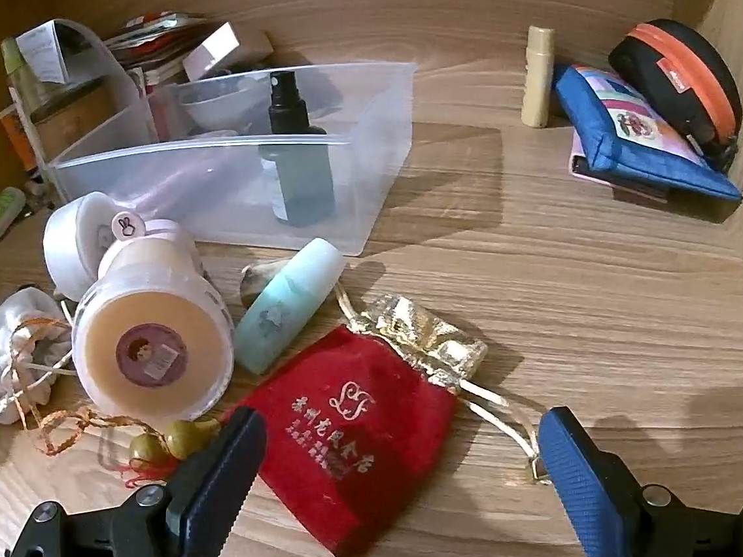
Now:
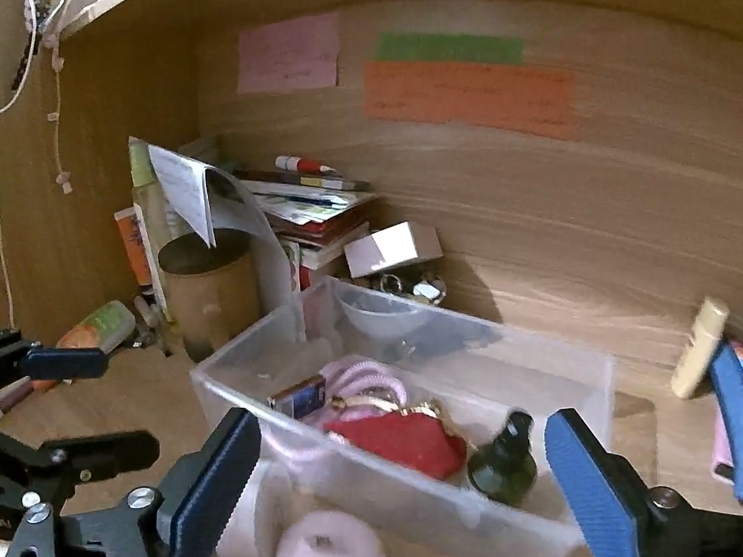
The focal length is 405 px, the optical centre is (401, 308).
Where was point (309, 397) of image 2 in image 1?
hidden
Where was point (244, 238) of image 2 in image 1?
[99, 80]
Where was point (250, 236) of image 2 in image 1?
[104, 78]
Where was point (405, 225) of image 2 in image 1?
[227, 25]
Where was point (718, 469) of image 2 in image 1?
[576, 166]
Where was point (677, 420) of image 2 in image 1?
[528, 139]
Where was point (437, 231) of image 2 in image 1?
[265, 33]
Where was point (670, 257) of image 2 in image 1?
[484, 1]
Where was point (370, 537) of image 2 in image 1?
[174, 223]
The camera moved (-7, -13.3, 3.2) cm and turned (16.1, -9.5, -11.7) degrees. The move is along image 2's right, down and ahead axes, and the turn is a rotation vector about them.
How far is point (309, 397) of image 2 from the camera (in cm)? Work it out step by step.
Match in image 1: hidden, so can't triangulate
Estimated depth ≈ 28.8 cm
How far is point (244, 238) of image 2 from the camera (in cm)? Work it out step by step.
Match in image 1: (99, 80)
Lens distortion: too large to triangulate
Estimated depth ≈ 35.8 cm
